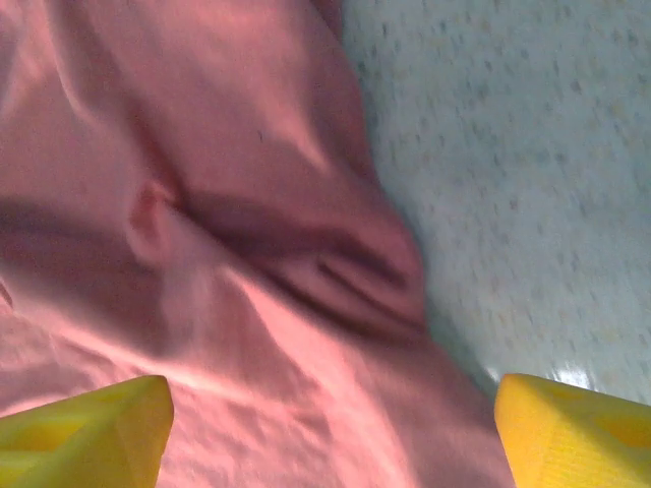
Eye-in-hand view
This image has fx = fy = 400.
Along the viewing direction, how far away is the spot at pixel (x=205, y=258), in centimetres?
I'd estimate 15.9 cm.
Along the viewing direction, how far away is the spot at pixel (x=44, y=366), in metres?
Around 0.234 m.
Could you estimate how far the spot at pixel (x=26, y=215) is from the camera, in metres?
Depth: 0.220 m.
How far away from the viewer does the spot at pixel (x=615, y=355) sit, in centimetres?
About 14.2 cm from the camera.
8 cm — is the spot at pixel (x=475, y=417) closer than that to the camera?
no
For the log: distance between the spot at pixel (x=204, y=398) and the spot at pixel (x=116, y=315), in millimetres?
~61 mm
